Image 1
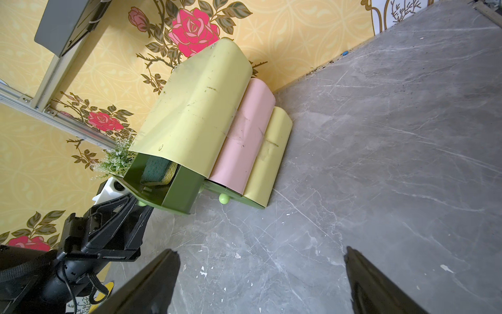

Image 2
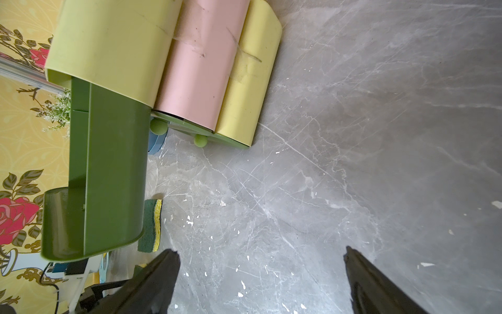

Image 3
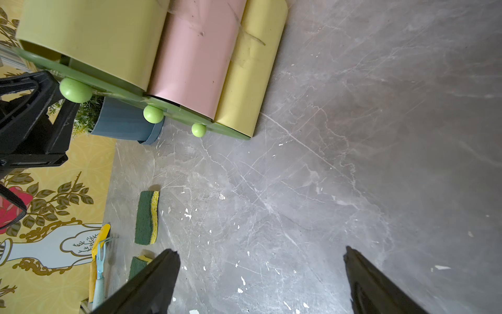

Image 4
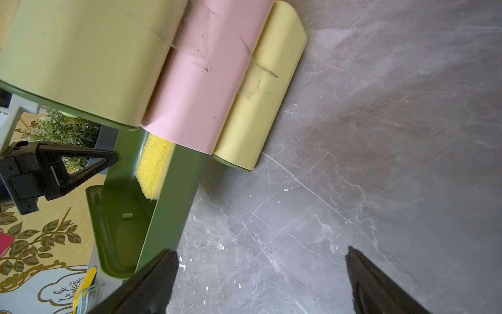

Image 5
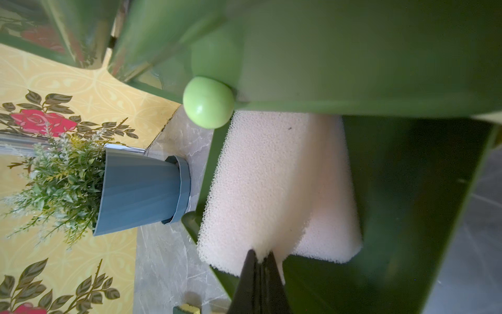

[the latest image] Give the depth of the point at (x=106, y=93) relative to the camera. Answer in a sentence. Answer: Along the camera's viewing axis, the point at (x=106, y=93) is 40.4 centimetres out.
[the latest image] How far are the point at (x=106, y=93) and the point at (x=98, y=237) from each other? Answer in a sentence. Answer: As the crow flies, the point at (x=106, y=93) to the point at (x=98, y=237) is 40.4 centimetres.
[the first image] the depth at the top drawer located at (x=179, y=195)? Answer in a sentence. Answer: The top drawer located at (x=179, y=195) appears at a camera distance of 22.0 centimetres.
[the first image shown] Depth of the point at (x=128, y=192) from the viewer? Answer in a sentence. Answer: Along the camera's viewing axis, the point at (x=128, y=192) is 27.0 centimetres out.
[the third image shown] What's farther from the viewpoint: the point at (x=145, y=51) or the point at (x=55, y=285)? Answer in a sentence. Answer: Of the two, the point at (x=145, y=51) and the point at (x=55, y=285), the farther is the point at (x=55, y=285).
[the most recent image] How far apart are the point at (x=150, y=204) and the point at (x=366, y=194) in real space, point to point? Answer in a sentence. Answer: The Euclidean distance from the point at (x=150, y=204) to the point at (x=366, y=194) measures 31.6 centimetres.
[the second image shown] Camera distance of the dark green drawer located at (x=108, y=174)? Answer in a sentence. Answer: The dark green drawer located at (x=108, y=174) is at a depth of 14.9 centimetres.
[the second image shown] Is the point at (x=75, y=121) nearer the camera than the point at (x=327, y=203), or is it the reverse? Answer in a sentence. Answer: Looking at the point at (x=75, y=121) and the point at (x=327, y=203), what sits nearer the lens is the point at (x=327, y=203).
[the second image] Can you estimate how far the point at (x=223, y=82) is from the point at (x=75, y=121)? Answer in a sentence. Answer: From the point at (x=75, y=121) to the point at (x=223, y=82) it is 23.2 centimetres.
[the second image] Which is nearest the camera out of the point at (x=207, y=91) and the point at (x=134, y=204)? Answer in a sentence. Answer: Comparing the point at (x=207, y=91) with the point at (x=134, y=204), the nearer to the camera is the point at (x=134, y=204).
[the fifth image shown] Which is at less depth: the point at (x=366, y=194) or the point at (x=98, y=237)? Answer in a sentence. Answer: The point at (x=366, y=194) and the point at (x=98, y=237) differ in depth, and the closer of them is the point at (x=366, y=194).
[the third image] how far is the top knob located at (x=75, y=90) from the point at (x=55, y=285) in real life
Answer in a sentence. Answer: From the point at (x=55, y=285) to the top knob located at (x=75, y=90) it is 77.5 centimetres.
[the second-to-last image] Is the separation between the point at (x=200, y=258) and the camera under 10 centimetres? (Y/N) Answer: N
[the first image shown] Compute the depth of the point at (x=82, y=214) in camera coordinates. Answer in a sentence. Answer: The camera sees the point at (x=82, y=214) at a depth of 65.7 centimetres.
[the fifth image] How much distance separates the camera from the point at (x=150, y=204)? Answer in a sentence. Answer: The camera depth at the point at (x=150, y=204) is 30.0 centimetres.
